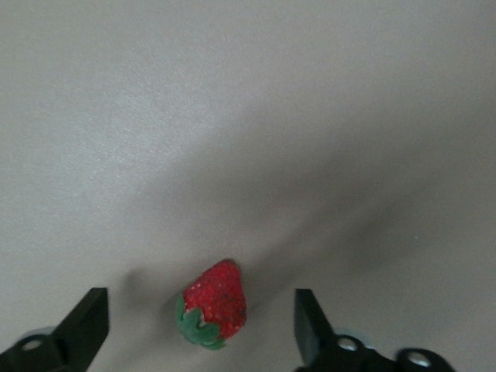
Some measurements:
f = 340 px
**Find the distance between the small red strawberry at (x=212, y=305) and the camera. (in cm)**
Looks like 15.0 cm.

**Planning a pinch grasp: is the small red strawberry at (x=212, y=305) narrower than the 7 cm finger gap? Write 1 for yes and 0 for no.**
1

